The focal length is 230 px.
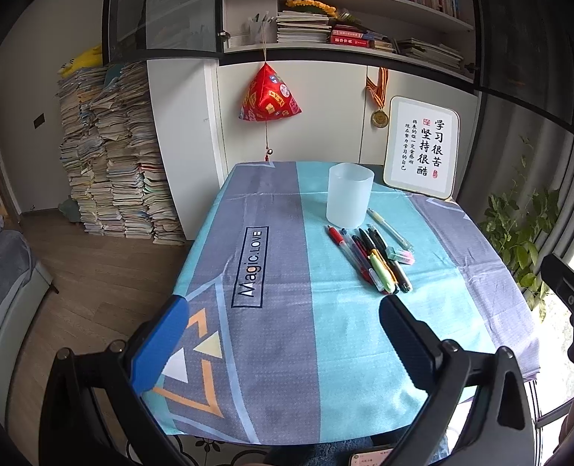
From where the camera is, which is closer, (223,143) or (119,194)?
(223,143)

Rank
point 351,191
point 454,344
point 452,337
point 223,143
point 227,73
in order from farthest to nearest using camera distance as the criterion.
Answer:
1. point 223,143
2. point 227,73
3. point 351,191
4. point 452,337
5. point 454,344

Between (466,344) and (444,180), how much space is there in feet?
1.36

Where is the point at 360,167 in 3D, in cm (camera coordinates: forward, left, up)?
(38.1, -13.1, 11.6)

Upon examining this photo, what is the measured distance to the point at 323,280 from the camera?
12.05 inches

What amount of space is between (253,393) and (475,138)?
3.843ft

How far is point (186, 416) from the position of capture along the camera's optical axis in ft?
0.53

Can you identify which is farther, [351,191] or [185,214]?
[185,214]

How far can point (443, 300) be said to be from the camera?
0.26m

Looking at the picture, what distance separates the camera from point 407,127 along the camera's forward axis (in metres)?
0.47

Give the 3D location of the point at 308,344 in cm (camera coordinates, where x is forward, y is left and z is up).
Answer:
(23.5, -2.4, -12.5)

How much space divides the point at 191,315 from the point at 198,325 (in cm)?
1.9

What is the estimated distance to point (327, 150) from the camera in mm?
814

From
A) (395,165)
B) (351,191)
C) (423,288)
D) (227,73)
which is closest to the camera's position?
(423,288)

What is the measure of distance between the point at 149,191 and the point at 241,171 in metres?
0.69

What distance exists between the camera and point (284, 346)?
0.766ft

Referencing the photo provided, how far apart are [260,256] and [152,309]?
0.79 metres

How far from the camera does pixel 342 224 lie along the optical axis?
39.4 centimetres

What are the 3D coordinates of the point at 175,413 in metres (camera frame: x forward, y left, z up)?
(0.161, 0.115, -0.187)

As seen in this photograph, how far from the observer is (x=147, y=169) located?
3.026 feet

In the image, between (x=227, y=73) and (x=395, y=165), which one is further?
(x=227, y=73)

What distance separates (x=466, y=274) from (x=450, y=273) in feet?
0.12

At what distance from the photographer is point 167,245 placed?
115.6cm
